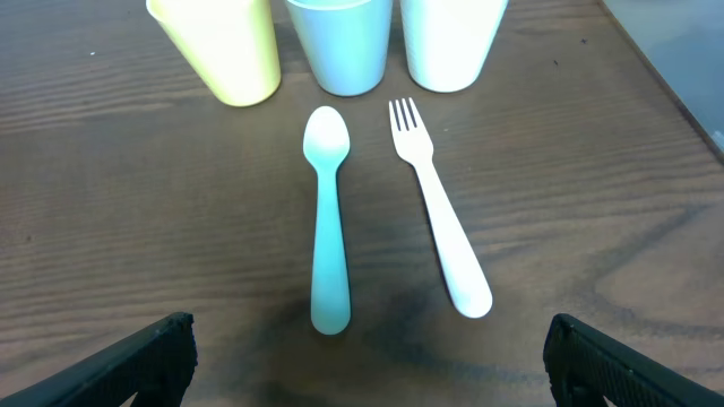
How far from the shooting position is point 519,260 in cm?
21.7

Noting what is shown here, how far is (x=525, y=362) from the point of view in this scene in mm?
190

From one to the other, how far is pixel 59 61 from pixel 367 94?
0.991 feet

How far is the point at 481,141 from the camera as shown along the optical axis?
0.262 m

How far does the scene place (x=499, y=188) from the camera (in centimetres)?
24.3

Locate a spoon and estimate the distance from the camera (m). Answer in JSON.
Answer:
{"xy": [328, 226], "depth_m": 0.231}

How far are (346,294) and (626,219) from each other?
0.582ft

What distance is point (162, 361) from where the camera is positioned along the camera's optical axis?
0.081 meters

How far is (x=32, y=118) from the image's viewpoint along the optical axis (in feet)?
1.019

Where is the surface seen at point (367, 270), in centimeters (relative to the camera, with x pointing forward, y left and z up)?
(22.1, -0.1, -4.0)

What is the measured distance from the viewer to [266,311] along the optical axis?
0.214 metres

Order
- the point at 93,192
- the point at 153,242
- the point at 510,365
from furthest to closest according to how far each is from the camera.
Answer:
the point at 93,192, the point at 153,242, the point at 510,365

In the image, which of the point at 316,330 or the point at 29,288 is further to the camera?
the point at 29,288

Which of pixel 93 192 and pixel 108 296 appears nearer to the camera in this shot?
pixel 108 296

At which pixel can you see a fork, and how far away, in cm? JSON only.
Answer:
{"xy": [440, 215], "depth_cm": 22.8}

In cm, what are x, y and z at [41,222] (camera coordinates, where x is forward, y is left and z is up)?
(25.7, 22.9, -1.3)

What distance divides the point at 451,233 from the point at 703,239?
14.8 centimetres

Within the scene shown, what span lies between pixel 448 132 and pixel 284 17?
208 millimetres

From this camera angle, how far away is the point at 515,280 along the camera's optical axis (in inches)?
8.33
